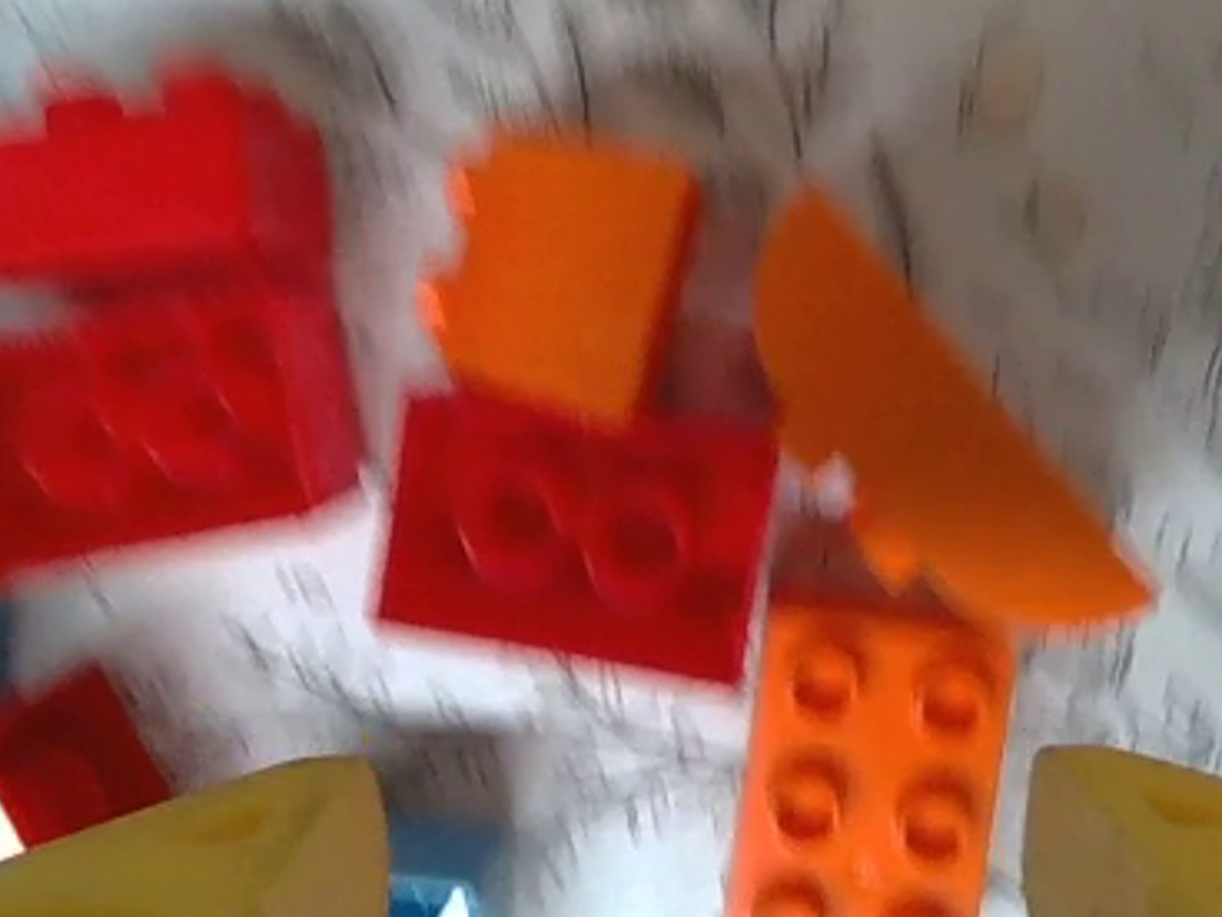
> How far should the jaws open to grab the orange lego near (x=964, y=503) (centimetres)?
1.9 centimetres
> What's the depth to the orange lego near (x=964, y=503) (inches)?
5.9 inches
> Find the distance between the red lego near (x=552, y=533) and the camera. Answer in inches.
6.4 inches
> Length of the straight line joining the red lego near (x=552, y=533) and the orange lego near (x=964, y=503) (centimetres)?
5.1 centimetres
